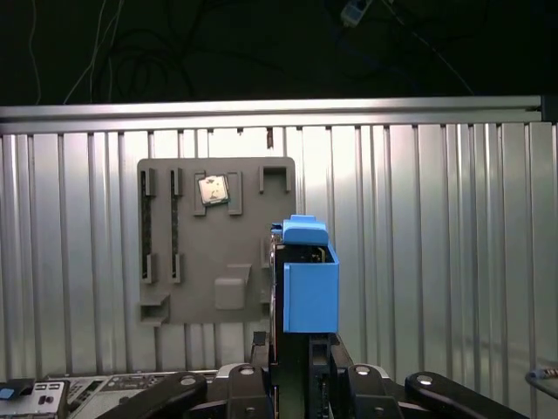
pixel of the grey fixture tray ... (x=218, y=262)
